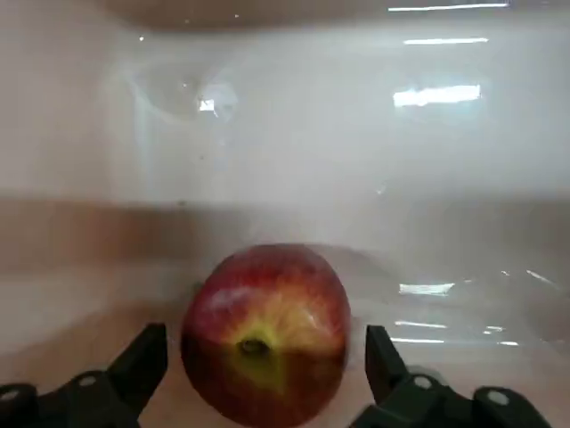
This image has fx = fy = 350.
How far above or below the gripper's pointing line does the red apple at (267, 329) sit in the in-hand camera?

Up: 1.1cm

